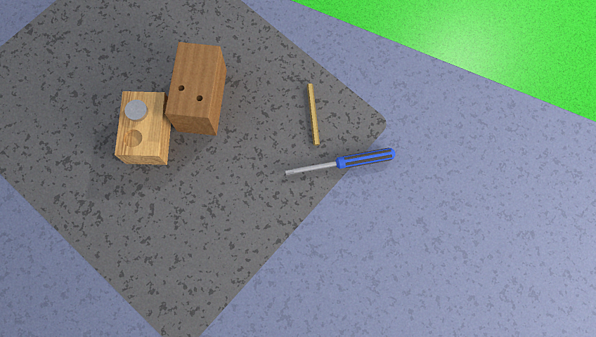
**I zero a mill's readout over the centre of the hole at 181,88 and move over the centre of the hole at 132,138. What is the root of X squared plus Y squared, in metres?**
0.075 m.

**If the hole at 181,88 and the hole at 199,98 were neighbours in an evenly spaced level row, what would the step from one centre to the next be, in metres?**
0.024 m.

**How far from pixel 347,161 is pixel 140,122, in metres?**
0.239 m.

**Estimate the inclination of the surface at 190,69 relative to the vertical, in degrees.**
90 deg.

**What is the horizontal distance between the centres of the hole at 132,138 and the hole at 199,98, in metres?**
0.085 m.

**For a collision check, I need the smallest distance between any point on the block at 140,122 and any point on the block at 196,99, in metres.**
0.009 m.

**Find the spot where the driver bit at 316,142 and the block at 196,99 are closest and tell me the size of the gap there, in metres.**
0.101 m.

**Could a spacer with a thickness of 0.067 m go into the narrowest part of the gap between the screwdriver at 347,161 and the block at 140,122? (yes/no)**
Yes.

